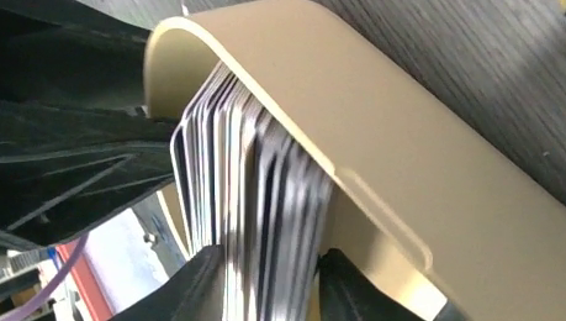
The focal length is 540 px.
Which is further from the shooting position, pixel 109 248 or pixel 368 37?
pixel 109 248

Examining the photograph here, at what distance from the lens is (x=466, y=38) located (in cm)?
12.0

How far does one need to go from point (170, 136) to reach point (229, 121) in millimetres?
39

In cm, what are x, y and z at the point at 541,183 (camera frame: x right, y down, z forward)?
(5.6, 0.5, 11.6)

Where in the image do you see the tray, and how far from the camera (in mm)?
[405, 161], 108 mm

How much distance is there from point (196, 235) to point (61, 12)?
0.077m

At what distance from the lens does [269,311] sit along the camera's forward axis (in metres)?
0.145

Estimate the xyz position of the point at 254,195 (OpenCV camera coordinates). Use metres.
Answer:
(-0.007, 0.009, 0.132)

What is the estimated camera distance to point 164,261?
15.08 inches

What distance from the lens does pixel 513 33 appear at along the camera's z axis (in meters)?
0.110

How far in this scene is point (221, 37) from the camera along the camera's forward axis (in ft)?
0.412

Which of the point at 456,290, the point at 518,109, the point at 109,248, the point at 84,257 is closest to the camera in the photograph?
the point at 456,290

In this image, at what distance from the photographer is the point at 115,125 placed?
0.155 meters

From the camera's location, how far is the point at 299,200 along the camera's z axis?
12.8 centimetres

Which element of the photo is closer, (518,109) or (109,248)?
(518,109)

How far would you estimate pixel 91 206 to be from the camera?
0.606 ft

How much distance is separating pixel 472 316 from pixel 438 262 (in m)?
0.011

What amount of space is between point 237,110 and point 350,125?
0.030m
